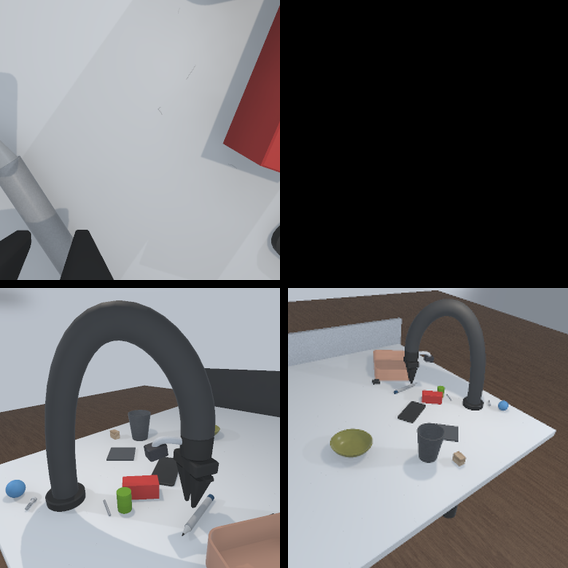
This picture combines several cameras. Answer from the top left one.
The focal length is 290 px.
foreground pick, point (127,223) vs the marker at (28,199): The marker at (28,199)
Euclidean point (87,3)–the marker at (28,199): 95 millimetres
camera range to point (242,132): 133 millimetres
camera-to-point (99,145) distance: 145 millimetres
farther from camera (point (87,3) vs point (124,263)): Point (124,263)
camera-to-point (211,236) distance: 160 millimetres
